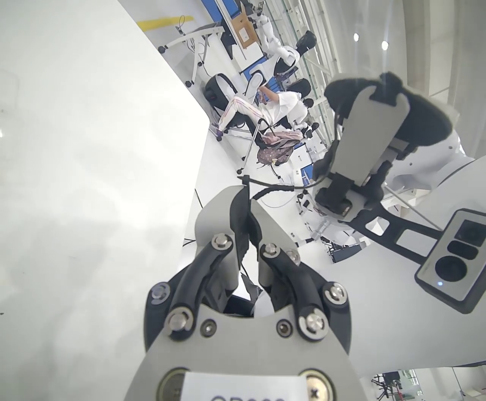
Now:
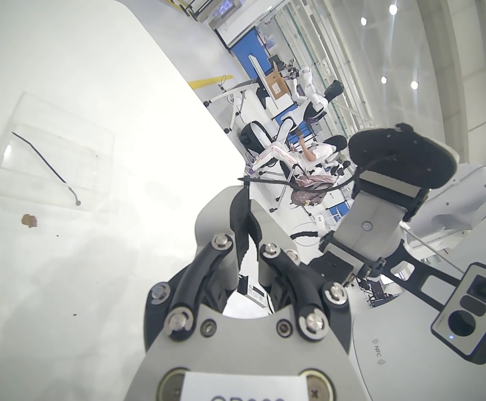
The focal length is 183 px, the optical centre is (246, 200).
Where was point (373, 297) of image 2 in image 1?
[332, 248]
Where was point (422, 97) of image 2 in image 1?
[391, 59]
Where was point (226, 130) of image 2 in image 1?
[187, 84]
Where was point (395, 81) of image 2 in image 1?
[366, 39]
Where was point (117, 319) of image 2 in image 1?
[59, 309]
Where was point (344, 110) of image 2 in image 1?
[315, 67]
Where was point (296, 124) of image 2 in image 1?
[266, 80]
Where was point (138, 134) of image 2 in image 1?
[61, 78]
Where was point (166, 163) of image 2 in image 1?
[105, 117]
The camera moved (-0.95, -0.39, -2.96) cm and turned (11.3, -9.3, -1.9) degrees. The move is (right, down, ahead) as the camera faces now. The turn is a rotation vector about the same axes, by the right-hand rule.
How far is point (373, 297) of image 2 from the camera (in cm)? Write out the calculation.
Match in image 1: (332, 248)
Lens distortion: small
Without the rotation = (332, 248) rotated by (-11.3, 9.3, 1.9) degrees = (378, 301)
Disparity in x = 378 − 373 = 5 px, too small to triangulate
Depth by eye ≈ 417.2 cm
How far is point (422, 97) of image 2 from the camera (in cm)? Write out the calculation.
Match in image 1: (391, 59)
Lens distortion: too large to triangulate
Depth by eye ≈ 364.4 cm
